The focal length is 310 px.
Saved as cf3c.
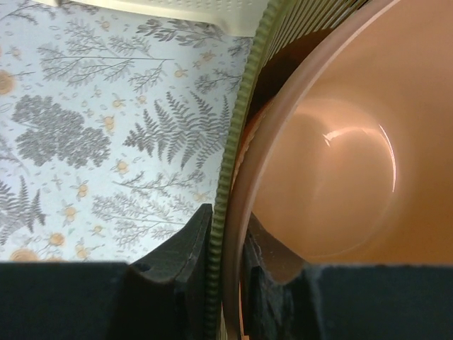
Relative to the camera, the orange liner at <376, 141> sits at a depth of 21.9 cm.
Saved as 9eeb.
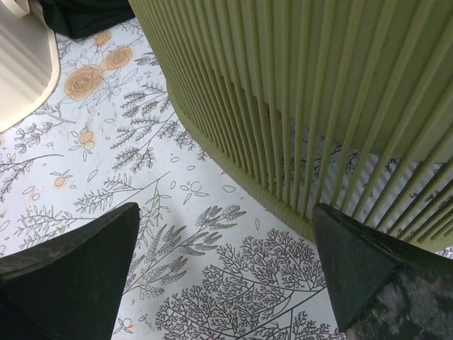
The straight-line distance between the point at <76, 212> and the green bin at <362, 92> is 21.6 cm.
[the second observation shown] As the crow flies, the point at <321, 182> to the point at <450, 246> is 10.1 cm.
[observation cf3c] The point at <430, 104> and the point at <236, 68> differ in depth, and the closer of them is the point at <430, 104>.
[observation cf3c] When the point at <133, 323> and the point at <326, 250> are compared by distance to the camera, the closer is the point at <133, 323>.
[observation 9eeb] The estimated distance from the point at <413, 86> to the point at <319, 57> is 2.6 cm.
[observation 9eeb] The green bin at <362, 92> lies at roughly 8.6 cm from the camera.
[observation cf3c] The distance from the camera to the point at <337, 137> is 21.7 cm.
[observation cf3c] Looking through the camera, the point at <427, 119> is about 20.5 cm away.
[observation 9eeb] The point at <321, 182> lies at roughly 13.2 cm from the camera.
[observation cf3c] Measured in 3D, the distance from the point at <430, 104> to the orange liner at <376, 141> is 4.0 cm.
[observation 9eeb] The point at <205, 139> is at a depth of 22.1 cm.
